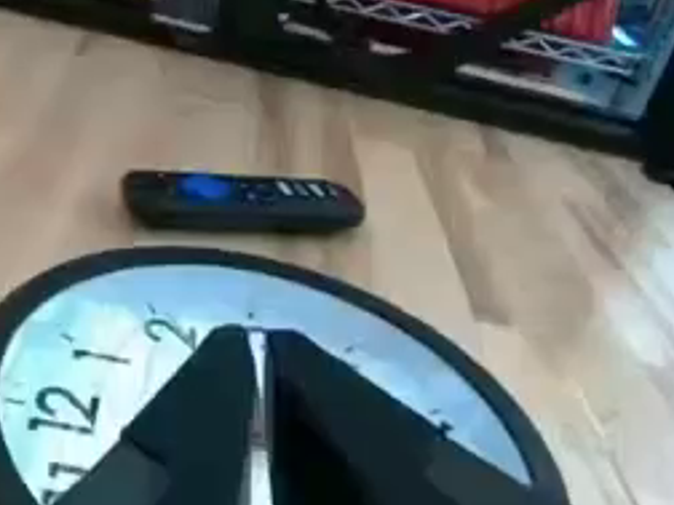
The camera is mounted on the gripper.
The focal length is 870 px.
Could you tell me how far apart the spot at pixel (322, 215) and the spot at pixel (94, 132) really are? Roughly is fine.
about 14 cm
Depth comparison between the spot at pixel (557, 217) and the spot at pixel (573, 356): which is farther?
the spot at pixel (557, 217)
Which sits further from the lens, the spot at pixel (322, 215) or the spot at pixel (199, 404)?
the spot at pixel (322, 215)
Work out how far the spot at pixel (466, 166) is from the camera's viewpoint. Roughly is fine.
about 64 cm
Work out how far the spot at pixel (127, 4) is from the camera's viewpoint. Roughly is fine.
about 74 cm
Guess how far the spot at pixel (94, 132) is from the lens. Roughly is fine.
about 49 cm
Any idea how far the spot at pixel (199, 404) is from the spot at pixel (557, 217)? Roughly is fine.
about 55 cm
